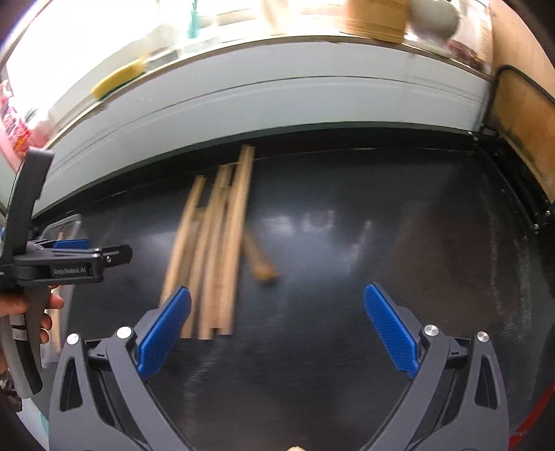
- which farther the pale grey ledge at column 277, row 93 or the surface at column 364, row 386: The pale grey ledge at column 277, row 93
- the surface at column 451, row 269 depth estimate: 173 millimetres
- camera-to-surface at column 233, row 187 distance: 266 millimetres
- greater camera distance (the surface at column 318, row 232, the surface at column 238, row 348): The surface at column 318, row 232
- the surface at column 146, row 78 camera depth: 185 millimetres
- camera-to-surface at column 268, row 136 distance: 280 millimetres
- 3D dist the surface at column 233, row 187 to the pale grey ledge at column 277, row 93: 139 millimetres
